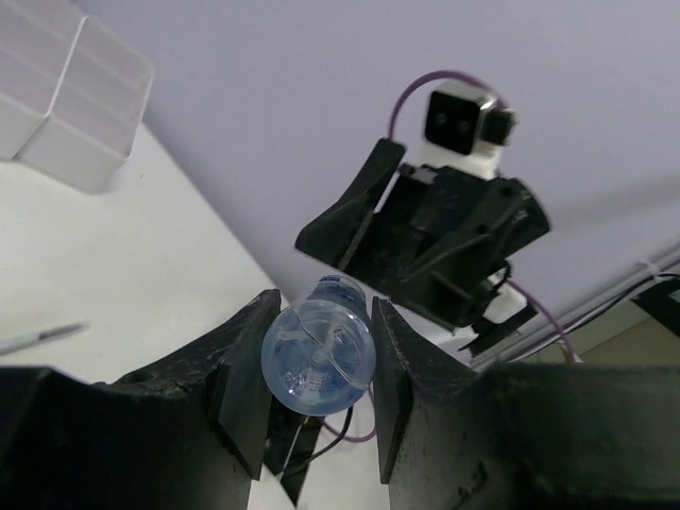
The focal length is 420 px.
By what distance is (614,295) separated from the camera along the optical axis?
708mm

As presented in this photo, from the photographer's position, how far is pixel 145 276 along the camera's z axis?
1.669 feet

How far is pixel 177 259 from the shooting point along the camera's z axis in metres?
0.585

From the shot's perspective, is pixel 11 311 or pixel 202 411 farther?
pixel 11 311

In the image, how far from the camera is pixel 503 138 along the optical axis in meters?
0.293

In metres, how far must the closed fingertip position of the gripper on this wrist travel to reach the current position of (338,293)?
0.025

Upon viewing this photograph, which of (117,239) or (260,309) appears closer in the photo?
(260,309)

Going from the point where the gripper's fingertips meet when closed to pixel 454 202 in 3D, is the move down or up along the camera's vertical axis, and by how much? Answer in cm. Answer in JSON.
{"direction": "up", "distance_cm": 5.5}

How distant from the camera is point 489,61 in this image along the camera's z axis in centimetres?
66.8

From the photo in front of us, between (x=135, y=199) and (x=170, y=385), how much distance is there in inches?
23.43

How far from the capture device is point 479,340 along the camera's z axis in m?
0.595

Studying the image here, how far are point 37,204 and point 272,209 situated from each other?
15.96 inches

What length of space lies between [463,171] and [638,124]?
548 millimetres

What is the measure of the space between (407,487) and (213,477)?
3.5 centimetres

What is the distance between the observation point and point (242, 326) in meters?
0.108

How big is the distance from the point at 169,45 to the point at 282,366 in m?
0.812

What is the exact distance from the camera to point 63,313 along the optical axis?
1.262ft

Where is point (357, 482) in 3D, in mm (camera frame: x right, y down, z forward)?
(26, 332, 614)

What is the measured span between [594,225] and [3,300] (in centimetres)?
79.4

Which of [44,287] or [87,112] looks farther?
[87,112]

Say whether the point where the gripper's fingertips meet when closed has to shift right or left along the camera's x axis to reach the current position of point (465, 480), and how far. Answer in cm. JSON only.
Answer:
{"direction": "right", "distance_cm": 2.0}

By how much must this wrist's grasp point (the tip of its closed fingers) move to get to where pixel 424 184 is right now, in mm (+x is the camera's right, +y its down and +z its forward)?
(66, -70, 148)

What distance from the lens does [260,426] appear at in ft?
0.378

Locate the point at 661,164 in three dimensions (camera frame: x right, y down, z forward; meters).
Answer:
(0.508, -0.150, 0.653)

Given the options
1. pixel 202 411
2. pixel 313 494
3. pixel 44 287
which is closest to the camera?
pixel 202 411

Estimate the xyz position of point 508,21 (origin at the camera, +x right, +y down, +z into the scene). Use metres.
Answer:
(0.265, -0.373, 0.649)

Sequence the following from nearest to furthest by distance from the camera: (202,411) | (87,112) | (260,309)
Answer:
(202,411), (260,309), (87,112)
